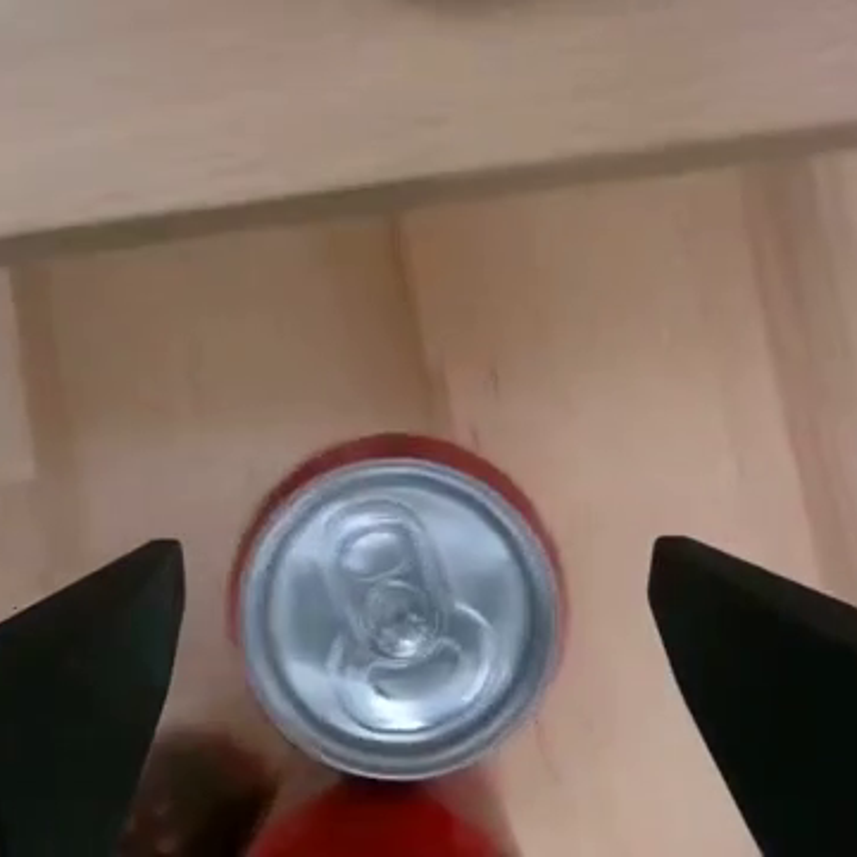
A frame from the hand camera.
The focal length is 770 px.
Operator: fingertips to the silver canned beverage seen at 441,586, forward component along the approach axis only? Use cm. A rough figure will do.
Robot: 2 cm.
